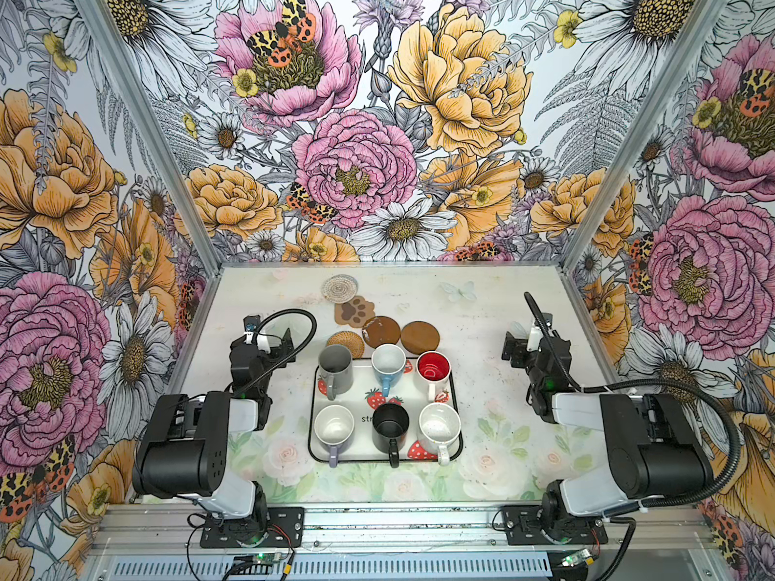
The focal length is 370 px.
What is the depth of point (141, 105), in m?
0.87
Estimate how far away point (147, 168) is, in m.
0.94
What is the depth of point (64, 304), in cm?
67.6
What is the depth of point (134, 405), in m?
0.87
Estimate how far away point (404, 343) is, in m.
1.05
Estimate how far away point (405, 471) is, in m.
0.83
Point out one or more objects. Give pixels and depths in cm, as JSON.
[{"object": "white mug purple handle", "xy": [334, 425], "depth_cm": 87.5}, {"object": "black mug", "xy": [391, 421], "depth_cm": 87.9}, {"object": "white strawberry serving tray", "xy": [409, 391], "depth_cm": 95.1}]
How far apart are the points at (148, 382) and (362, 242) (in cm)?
71.6
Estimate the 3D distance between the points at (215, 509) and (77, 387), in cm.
38.0
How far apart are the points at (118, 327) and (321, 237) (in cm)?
61.0
